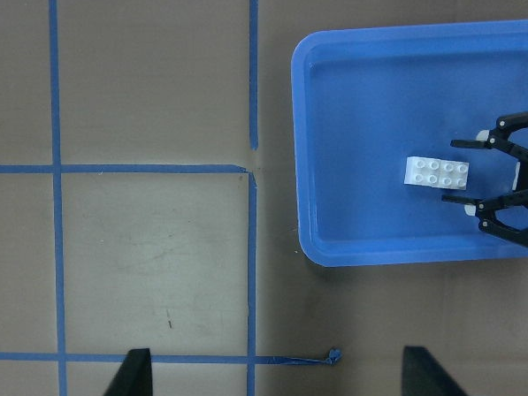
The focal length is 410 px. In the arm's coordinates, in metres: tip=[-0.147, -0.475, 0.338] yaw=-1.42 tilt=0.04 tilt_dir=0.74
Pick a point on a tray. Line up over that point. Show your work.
Tray: pixel (383, 96)
Going straight down, the gripper lands at: (264, 231)
Offset right in the picture ≈ 0.143 m
Offset up in the picture ≈ 0.161 m
Picture right, in the arm's axes = (cos(yaw), sin(yaw)) = (cos(-1.42), sin(-1.42)) = (0.150, -0.989)
Picture up, in the arm's axes = (-sin(yaw), cos(yaw)) = (0.989, 0.150)
Move = offset right × picture right + offset up × picture up = 0.143 × (0.150, -0.989) + 0.161 × (0.989, 0.150) = (0.181, -0.117) m
New position = tip + move = (-0.147, -0.475) + (0.181, -0.117) = (0.034, -0.592) m
Length of the move = √(0.181² + (-0.117)²) = 0.216 m
Lined up to begin with (within 0.02 m)? 0.216 ≥ 0.02, so no
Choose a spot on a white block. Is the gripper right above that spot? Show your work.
White block: pixel (424, 171)
Going straight down, the gripper lands at: (264, 231)
Offset right in the picture ≈ 0.187 m
Offset up in the picture ≈ 0.072 m
Picture right, in the arm's axes = (cos(yaw), sin(yaw)) = (cos(-1.42), sin(-1.42)) = (0.150, -0.989)
Picture up, in the arm's axes = (-sin(yaw), cos(yaw)) = (0.989, 0.150)
Move = offset right × picture right + offset up × picture up = 0.187 × (0.150, -0.989) + 0.072 × (0.989, 0.150) = (0.099, -0.174) m
New position = tip + move = (-0.147, -0.475) + (0.099, -0.174) = (-0.048, -0.649) m
Length of the move = √(0.099² + (-0.174)²) = 0.200 m
Lined up (within 0.02 m)? 0.200 ≥ 0.02, so no
